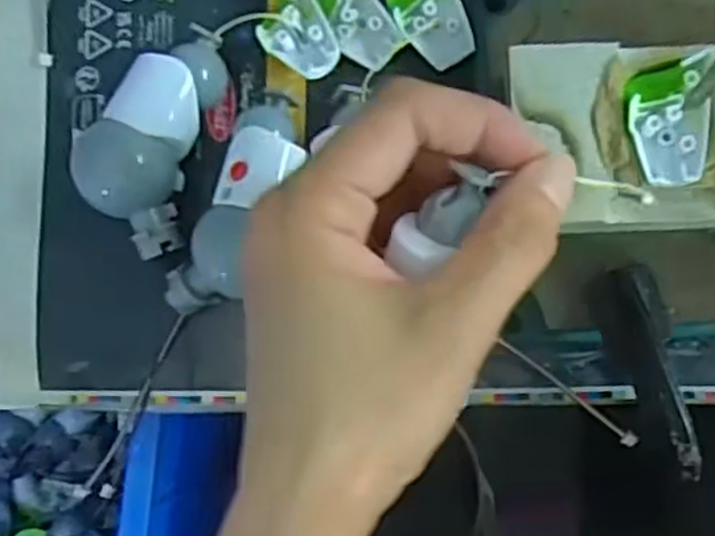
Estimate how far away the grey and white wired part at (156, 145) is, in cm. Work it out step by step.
Opposite edges: (207, 29), (141, 258)
True size ≈ 9.2 cm
Size in the image = √((207 − 141)² + (258 − 29)²) = 238 px
Focal length ≈ 790 px
Distance from the camera = focal length × true size ÷ size in the image = 790 × 9.2 ÷ 238 = 30.5 cm
